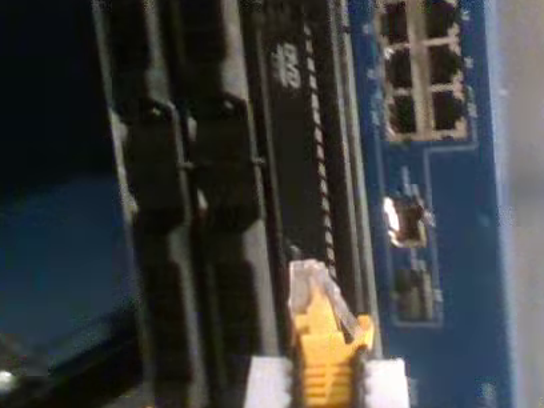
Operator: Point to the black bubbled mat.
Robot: The camera can't see the black bubbled mat from here.
Operator: Where in the image can you see the blue switch?
Robot: <486, 152>
Operator: Range to the spot at <67, 379>? Use a full sentence.
Robot: As far as I can tell, the spot at <67, 379> is 42.2 cm from the camera.
Operator: How far away does the spot at <34, 178> sit from the point where this was shot? Use a full sentence.
Robot: The spot at <34, 178> lies at roughly 40.4 cm from the camera.
